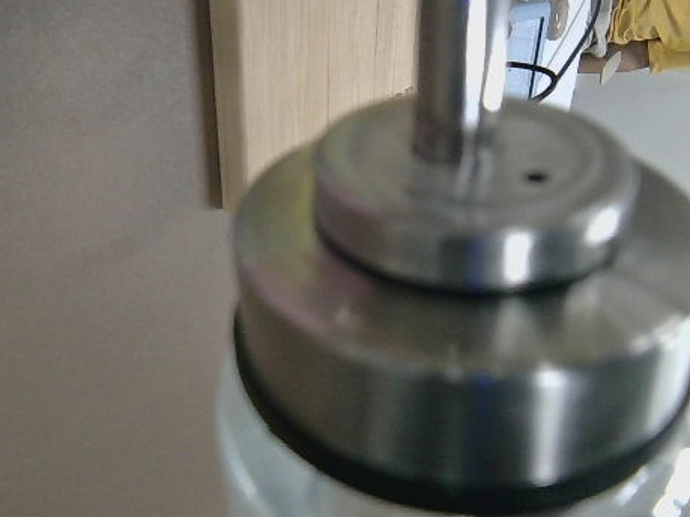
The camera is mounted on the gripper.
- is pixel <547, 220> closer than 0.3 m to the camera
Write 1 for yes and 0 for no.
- 1
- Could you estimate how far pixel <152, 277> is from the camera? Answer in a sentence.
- Measured from the camera, pixel <152, 277> is 31.1 cm away.
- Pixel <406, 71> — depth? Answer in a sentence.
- The z-distance from the camera to pixel <406, 71> is 41.1 cm.
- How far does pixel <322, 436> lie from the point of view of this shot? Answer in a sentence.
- Relative to the camera, pixel <322, 436> sits at a depth of 15.8 cm.
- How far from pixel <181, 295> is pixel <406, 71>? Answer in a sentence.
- As the crow flies, pixel <406, 71> to pixel <181, 295> is 19.0 cm.
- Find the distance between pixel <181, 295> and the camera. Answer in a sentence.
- The z-distance from the camera to pixel <181, 295> is 33.2 cm.
